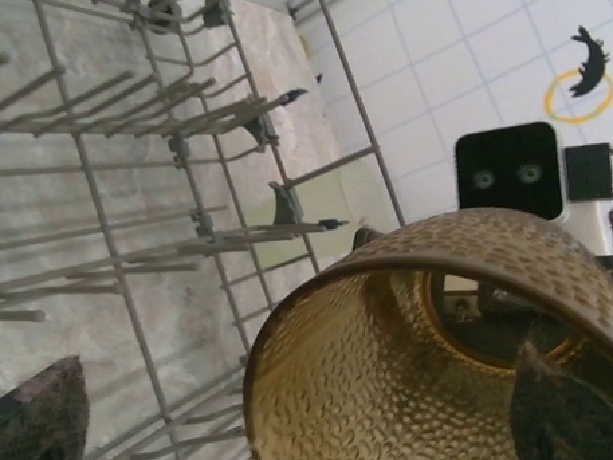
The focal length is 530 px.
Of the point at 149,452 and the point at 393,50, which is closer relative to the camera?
the point at 149,452

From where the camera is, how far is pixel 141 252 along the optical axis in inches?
13.88

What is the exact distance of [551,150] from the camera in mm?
210

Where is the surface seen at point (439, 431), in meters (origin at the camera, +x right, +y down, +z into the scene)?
(0.035, 0.052, 0.140)

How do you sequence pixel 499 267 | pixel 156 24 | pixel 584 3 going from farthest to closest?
1. pixel 584 3
2. pixel 156 24
3. pixel 499 267

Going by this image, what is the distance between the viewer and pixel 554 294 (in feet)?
0.290

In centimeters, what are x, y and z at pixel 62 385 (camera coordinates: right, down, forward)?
(-4.1, 2.6, 8.8)

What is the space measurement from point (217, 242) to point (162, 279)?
0.161ft

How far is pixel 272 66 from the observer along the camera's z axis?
25.33 inches

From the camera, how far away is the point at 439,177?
76.2 cm

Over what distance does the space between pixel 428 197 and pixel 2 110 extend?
1.923 ft

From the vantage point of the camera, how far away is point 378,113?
786 mm

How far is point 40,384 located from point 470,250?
0.077 meters

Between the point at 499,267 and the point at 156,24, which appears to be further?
the point at 156,24

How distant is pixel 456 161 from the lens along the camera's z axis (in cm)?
22.8

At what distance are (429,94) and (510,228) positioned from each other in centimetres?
67.7

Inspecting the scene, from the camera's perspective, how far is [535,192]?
0.212m

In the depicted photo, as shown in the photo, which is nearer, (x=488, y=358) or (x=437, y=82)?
(x=488, y=358)

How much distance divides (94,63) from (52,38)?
1.37 inches

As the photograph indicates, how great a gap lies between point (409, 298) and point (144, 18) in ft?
1.134

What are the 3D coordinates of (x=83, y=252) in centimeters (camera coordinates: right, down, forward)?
(-14.5, 1.5, 33.9)

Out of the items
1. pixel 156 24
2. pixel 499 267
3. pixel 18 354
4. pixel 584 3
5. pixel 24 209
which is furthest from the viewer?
pixel 584 3

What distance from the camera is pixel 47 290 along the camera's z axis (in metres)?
0.306
